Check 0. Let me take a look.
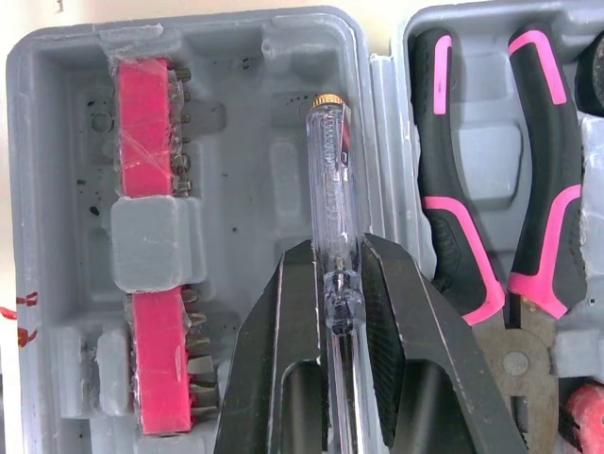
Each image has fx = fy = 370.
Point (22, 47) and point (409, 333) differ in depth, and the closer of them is point (409, 333).
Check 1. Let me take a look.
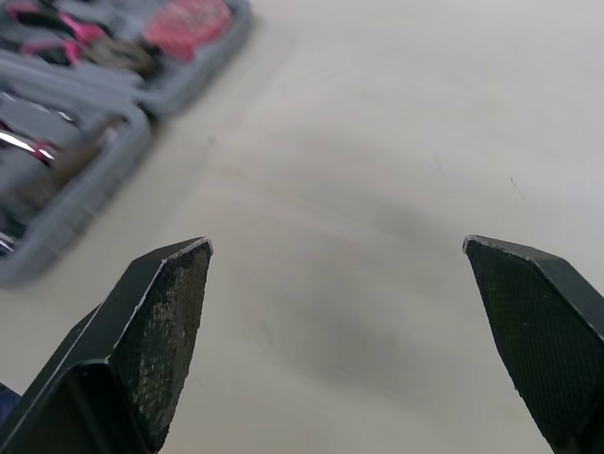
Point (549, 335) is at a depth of 67 mm.
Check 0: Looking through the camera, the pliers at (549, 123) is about 115 mm away.
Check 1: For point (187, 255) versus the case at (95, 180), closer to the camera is point (187, 255).
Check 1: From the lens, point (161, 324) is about 67 mm away.
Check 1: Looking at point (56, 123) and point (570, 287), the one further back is point (56, 123).
